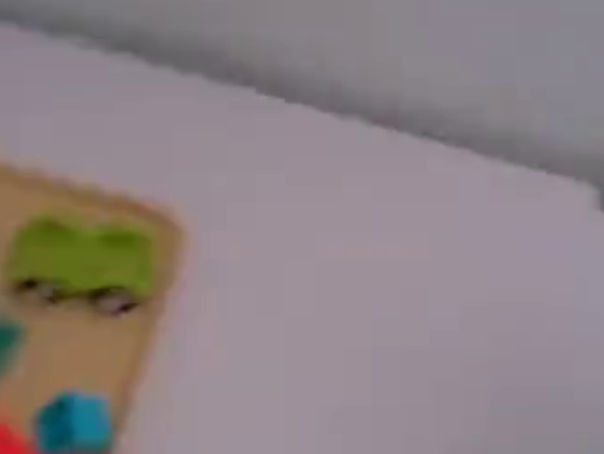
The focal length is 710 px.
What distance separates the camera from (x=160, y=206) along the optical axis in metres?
0.536

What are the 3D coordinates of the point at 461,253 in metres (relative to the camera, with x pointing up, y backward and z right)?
(-0.022, -0.568, 0.122)

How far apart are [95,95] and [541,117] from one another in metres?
0.379

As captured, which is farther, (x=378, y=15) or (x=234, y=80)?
(x=234, y=80)

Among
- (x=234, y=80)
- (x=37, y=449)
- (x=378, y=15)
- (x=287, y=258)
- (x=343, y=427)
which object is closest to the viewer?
(x=37, y=449)

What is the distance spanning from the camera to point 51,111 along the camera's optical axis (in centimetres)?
57.3

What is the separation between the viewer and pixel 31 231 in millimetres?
464

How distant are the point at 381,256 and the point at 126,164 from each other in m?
0.212

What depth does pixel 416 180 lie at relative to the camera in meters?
0.608

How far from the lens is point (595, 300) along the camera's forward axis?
0.566 m

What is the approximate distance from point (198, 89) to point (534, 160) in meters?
0.307

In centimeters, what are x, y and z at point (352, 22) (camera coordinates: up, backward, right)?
(16.5, -60.4, 3.9)

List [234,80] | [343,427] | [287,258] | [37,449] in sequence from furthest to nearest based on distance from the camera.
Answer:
[234,80]
[287,258]
[343,427]
[37,449]

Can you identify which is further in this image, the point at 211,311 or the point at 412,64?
the point at 412,64

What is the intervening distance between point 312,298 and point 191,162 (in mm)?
152

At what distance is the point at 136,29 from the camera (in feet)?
2.104

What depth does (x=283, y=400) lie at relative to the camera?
458 mm

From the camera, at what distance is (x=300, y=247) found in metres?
0.539

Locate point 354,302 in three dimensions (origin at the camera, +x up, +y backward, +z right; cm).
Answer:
(-5.5, -51.8, 3.7)

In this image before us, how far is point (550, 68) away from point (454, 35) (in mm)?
81

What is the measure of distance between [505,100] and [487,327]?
21.0 cm

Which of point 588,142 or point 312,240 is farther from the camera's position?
point 588,142

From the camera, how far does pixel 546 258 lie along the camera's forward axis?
58.3cm
